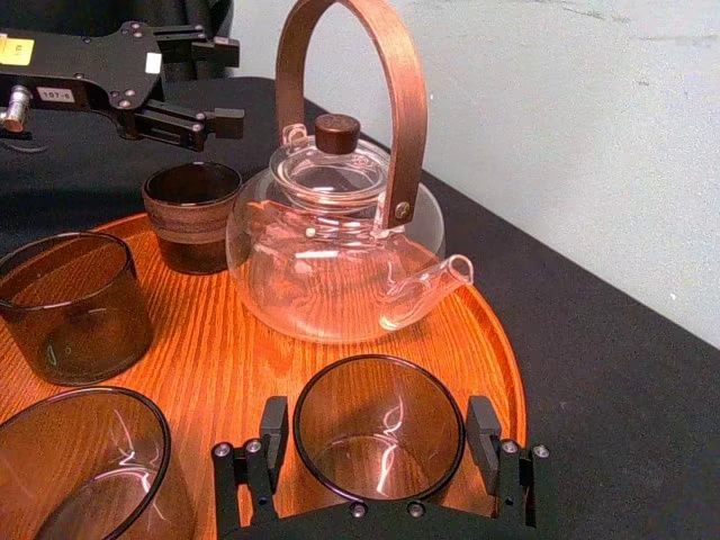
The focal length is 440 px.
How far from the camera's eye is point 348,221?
0.241 metres

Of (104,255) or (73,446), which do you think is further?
(104,255)

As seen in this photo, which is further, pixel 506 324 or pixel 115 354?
pixel 506 324

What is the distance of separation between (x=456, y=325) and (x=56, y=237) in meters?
0.246

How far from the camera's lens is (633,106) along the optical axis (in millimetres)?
309

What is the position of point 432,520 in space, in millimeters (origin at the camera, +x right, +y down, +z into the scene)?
(19, 67, 121)

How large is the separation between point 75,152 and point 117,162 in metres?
0.057

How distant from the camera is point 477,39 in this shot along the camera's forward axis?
402mm

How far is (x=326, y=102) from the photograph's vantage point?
655 mm

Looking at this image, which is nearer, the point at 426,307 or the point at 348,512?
the point at 348,512

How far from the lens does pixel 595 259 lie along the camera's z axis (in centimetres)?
36.5

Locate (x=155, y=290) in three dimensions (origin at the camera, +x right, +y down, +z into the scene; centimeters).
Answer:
(-14.4, 1.0, 30.7)

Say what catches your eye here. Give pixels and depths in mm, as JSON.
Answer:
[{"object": "tray", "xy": [496, 336], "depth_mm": 275}]

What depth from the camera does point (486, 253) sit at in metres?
0.377

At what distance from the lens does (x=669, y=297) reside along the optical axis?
1.065 feet

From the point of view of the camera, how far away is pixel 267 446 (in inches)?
6.11

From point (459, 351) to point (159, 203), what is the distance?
8.49 inches

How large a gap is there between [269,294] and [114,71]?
17.1cm
